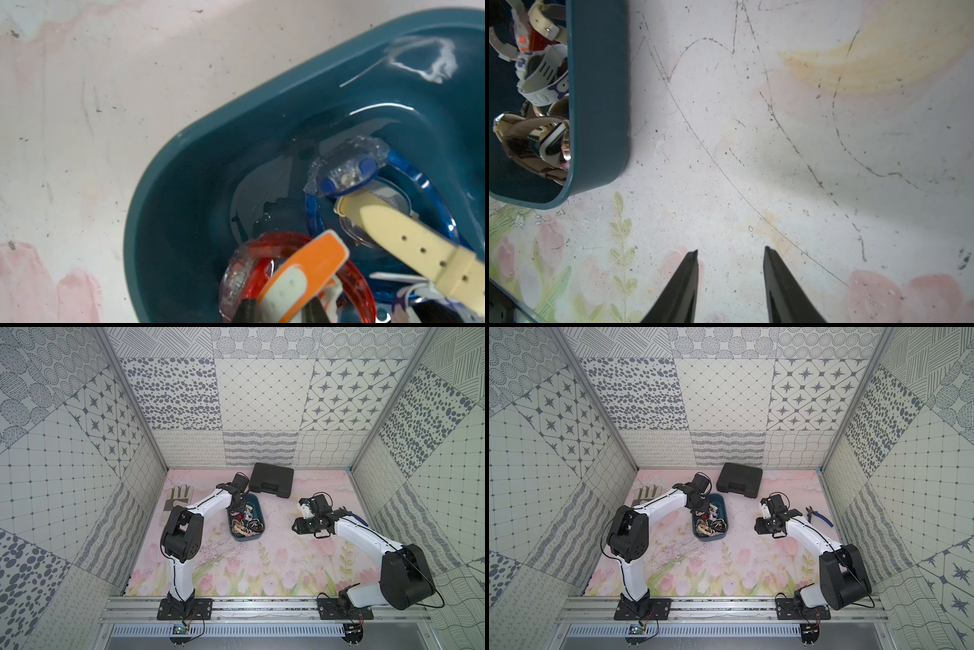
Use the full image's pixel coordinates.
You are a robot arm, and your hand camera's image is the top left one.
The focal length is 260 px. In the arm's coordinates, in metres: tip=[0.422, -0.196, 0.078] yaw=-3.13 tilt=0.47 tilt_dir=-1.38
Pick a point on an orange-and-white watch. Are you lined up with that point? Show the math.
Orange-and-white watch: at (300, 273)
Going straight down, the gripper lands at: (280, 313)
Error right in the image ≈ 0.007 m
Error up in the image ≈ 0.017 m
Image right, in the arm's axes = (cos(yaw), sin(yaw)) = (cos(-3.13), sin(-3.13)) = (-1.000, -0.012)
Image up, in the arm's axes = (-sin(yaw), cos(yaw)) = (0.012, -1.000)
Move = error right × image right + error up × image up = 0.007 × (-1.000, -0.012) + 0.017 × (0.012, -1.000) = (-0.007, -0.017) m
Goal = tip + move = (0.422, -0.196) + (-0.007, -0.017) = (0.415, -0.213) m
Distance to move = √((-0.007)² + (-0.017)²) = 0.018 m
Lined up (within 0.02 m)? 0.018 < 0.02, so yes
